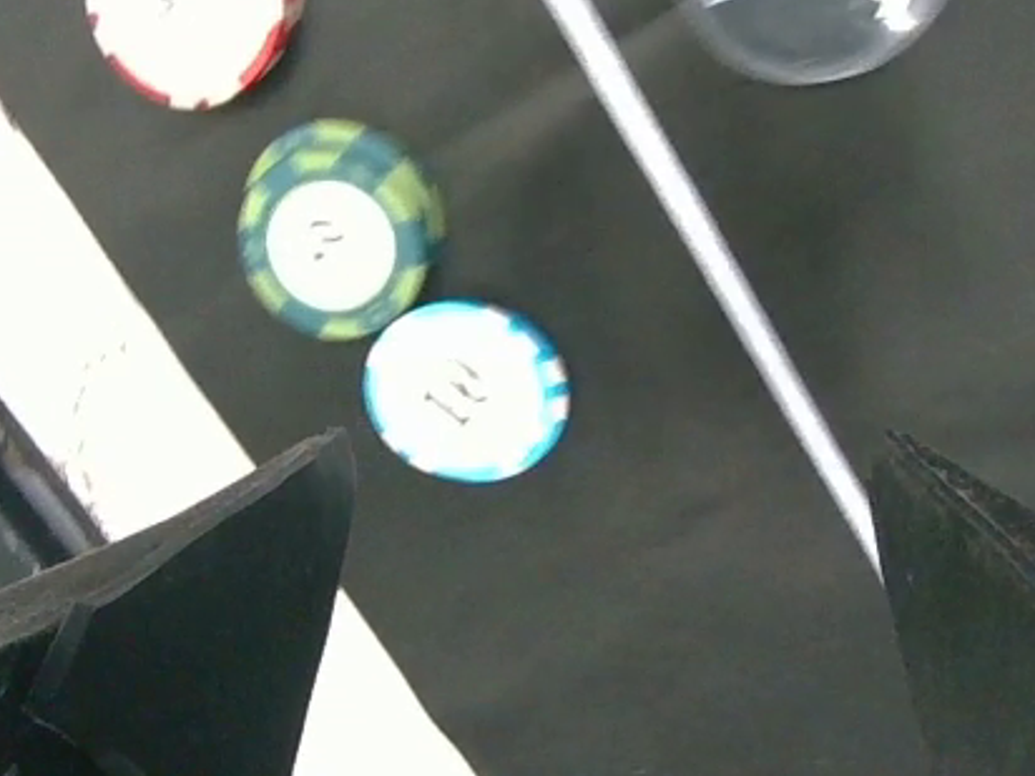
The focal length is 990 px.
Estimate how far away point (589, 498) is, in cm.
22.6
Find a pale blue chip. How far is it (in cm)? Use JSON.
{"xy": [468, 390], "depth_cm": 21.3}
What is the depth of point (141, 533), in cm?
10.6
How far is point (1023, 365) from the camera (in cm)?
20.2
